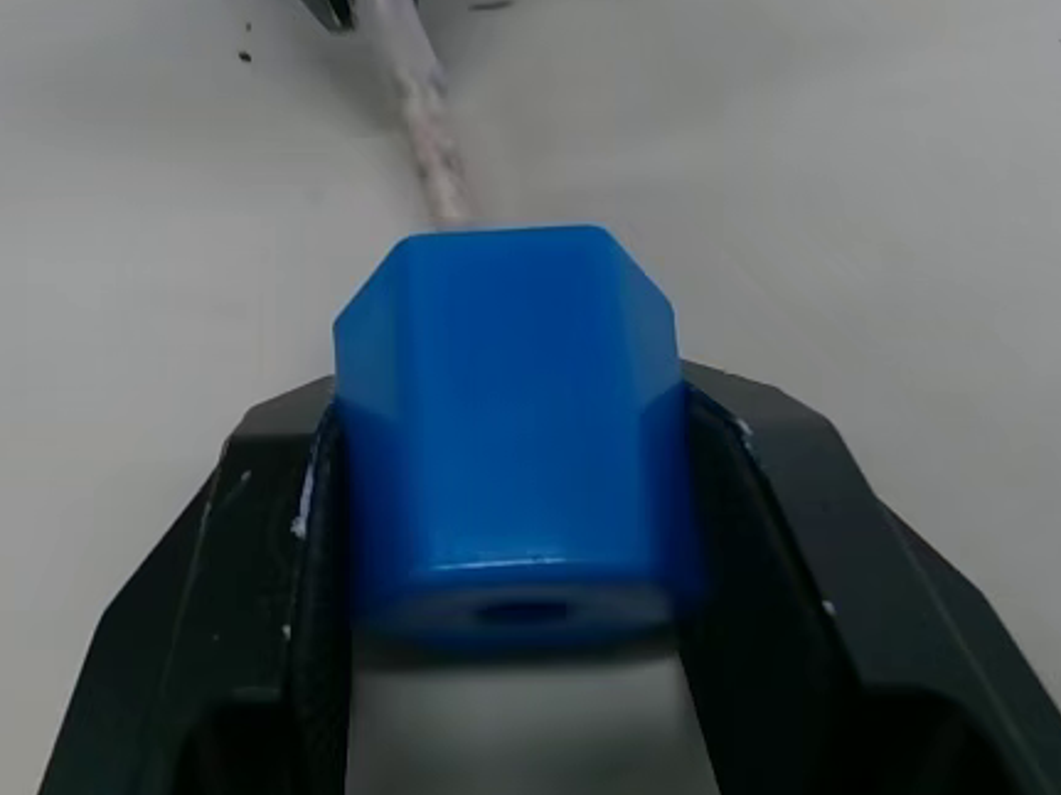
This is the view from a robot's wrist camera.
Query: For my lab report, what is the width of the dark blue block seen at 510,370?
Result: Approx. 2.8 cm
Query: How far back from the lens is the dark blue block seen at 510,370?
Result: Approx. 7.5 cm
